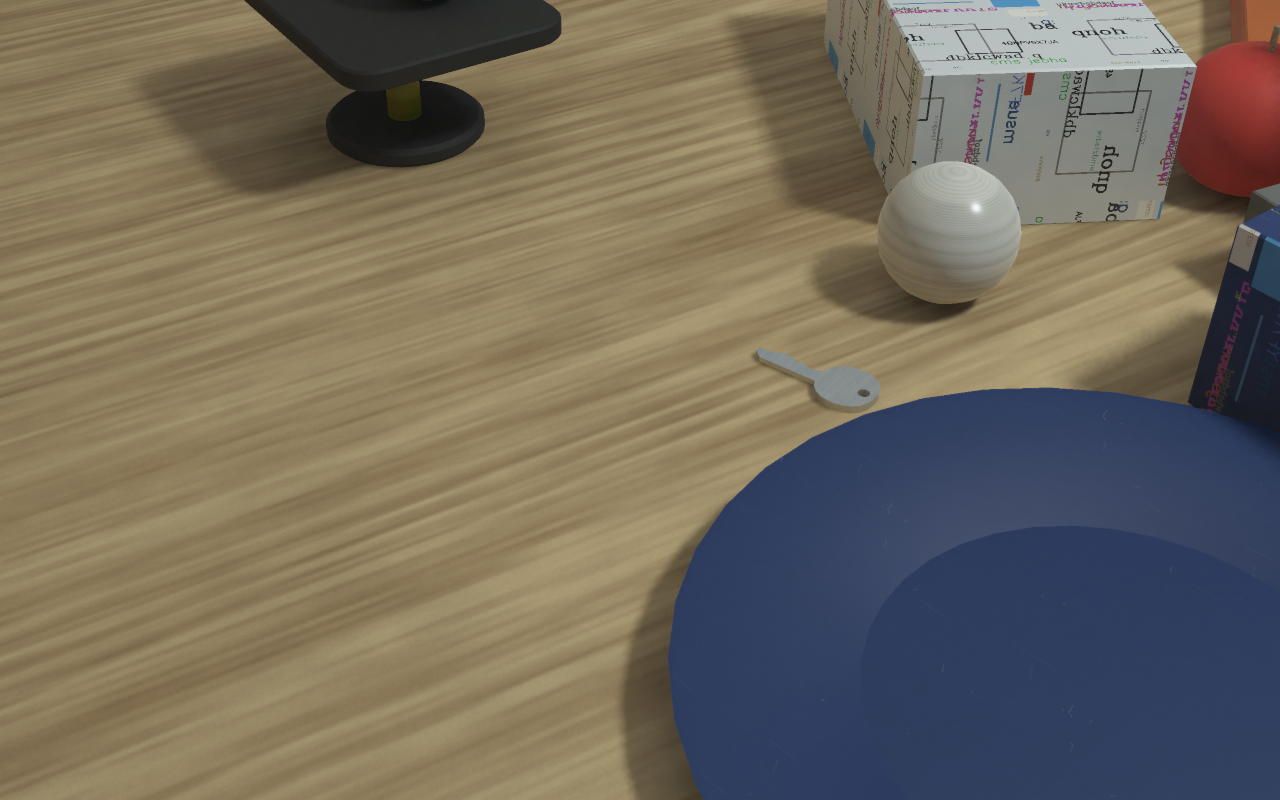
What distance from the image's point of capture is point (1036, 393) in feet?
1.589

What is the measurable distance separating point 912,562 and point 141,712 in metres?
0.211

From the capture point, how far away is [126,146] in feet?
2.085

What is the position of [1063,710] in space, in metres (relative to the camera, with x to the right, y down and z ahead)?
(0.108, 0.079, 0.400)

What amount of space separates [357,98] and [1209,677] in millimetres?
412

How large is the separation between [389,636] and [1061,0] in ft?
1.188

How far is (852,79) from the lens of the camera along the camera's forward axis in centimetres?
66.1

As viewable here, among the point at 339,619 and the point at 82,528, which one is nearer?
the point at 339,619

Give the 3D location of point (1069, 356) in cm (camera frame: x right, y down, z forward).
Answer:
(14.4, -1.5, 52.8)

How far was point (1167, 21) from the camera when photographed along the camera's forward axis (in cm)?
74.1

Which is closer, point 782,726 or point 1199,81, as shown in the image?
point 782,726

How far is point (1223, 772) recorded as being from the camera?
38.5cm

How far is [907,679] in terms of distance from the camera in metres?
0.408

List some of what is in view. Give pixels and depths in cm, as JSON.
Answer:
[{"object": "key", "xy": [830, 382], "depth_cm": 51.0}, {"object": "ball", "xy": [949, 232], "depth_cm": 51.9}]

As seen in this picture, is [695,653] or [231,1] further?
[231,1]

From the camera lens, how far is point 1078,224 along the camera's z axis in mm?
595

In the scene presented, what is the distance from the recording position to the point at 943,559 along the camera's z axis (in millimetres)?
444

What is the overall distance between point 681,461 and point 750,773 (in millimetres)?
132
